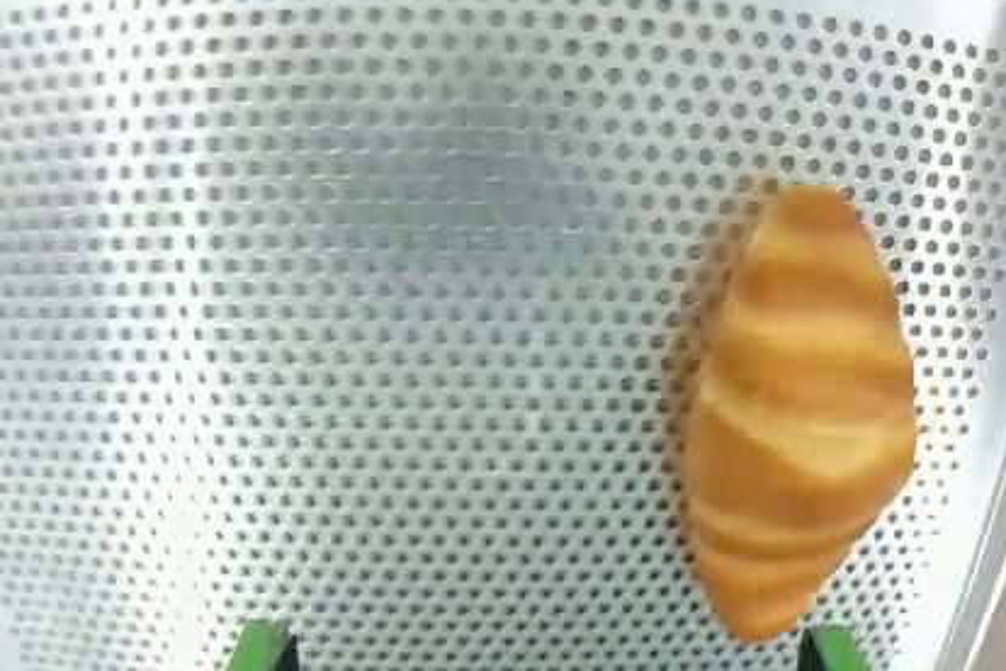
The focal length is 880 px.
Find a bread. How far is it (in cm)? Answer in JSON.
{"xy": [800, 429], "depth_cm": 22.2}
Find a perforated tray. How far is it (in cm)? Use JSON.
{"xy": [292, 234], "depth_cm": 23.9}
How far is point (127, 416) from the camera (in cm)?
25.7
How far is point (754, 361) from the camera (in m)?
0.226
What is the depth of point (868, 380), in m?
0.222
